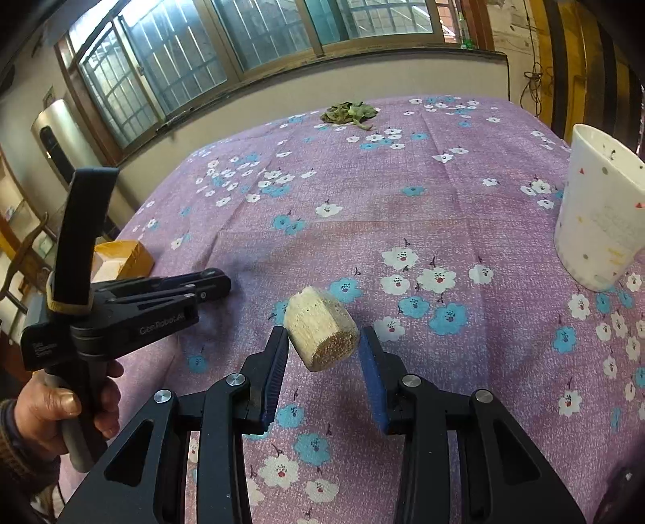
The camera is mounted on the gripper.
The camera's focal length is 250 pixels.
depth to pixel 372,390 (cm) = 8
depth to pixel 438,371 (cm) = 12
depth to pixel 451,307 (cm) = 14
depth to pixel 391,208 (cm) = 22
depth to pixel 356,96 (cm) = 94
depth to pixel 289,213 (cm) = 26
